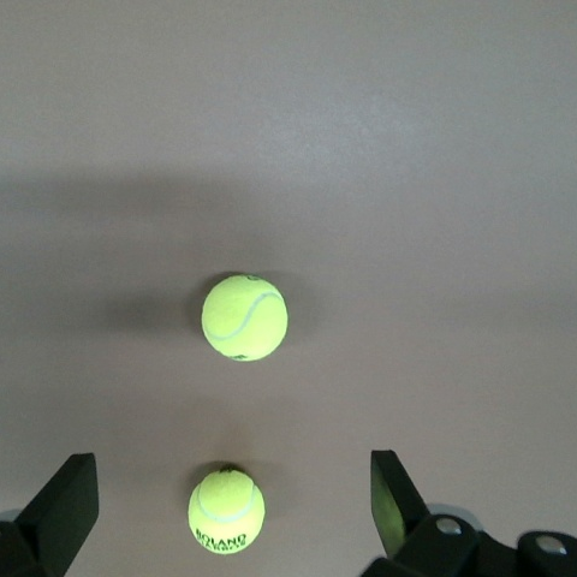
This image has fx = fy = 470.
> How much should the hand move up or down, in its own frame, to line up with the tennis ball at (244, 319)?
0.016 metres up
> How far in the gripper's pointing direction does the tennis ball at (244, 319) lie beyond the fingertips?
About 0.193 metres
